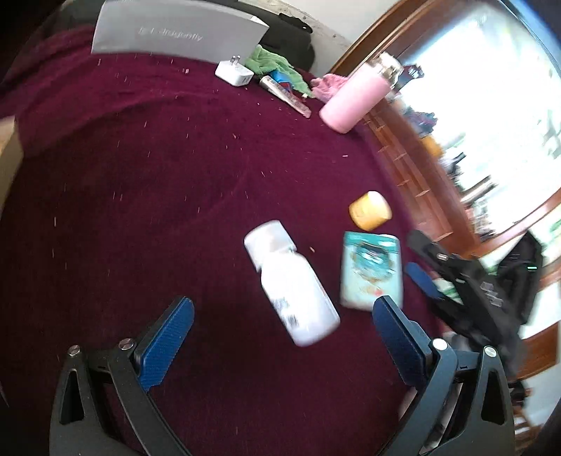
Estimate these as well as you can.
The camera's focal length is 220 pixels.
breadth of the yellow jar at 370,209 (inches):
1.6
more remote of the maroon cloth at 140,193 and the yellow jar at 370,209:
yellow jar
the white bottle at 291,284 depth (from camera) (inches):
5.2
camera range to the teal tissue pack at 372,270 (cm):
17.5
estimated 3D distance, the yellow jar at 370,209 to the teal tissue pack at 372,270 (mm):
85
